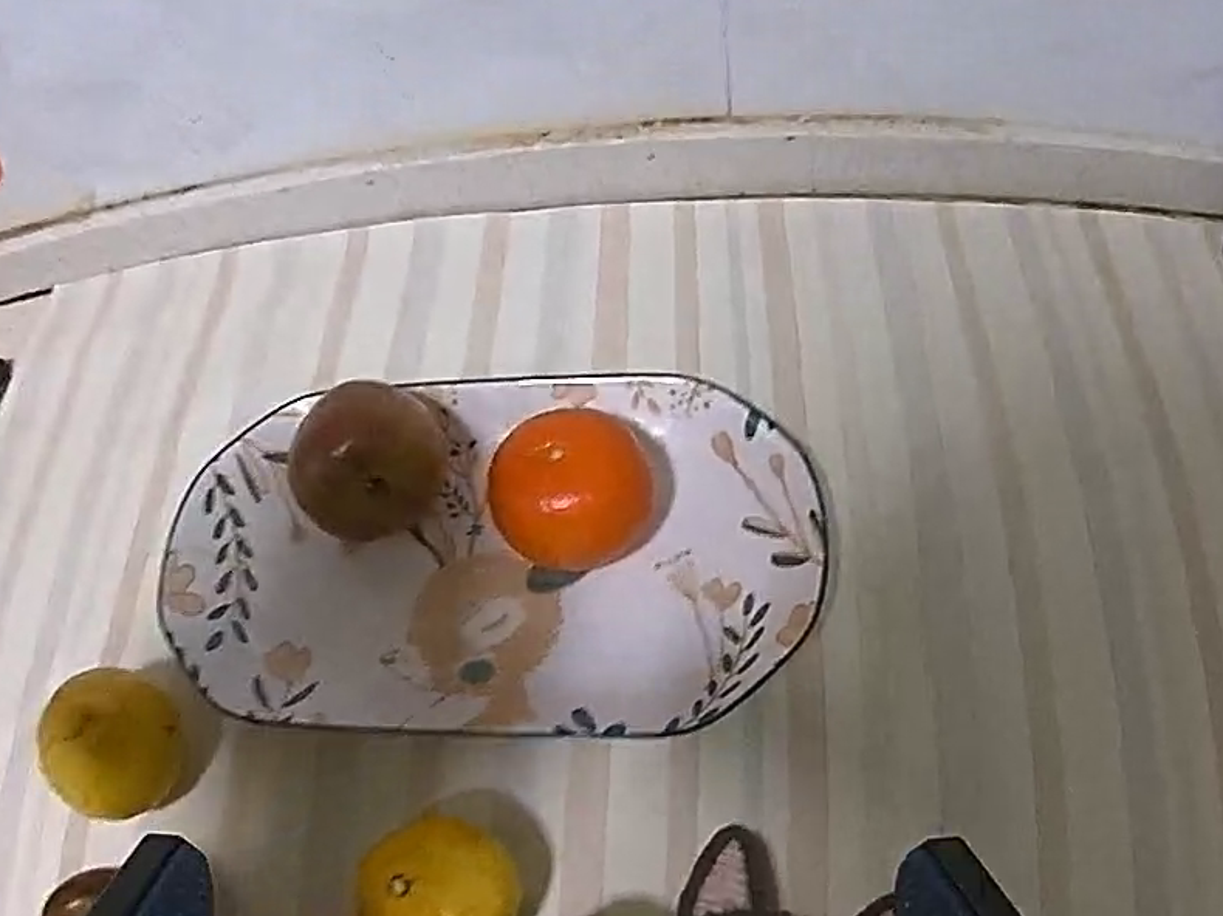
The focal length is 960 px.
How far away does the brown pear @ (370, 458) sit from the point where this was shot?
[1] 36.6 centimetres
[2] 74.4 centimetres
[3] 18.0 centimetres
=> 1
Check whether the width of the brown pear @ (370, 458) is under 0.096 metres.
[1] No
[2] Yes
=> 2
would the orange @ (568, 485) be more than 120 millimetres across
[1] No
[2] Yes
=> 1
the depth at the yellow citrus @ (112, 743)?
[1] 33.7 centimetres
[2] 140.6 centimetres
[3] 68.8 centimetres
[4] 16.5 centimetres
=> 1
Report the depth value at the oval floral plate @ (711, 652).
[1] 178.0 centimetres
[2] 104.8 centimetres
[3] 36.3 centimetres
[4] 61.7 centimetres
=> 3
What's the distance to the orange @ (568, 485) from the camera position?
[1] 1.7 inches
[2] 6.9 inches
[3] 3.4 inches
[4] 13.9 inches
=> 4
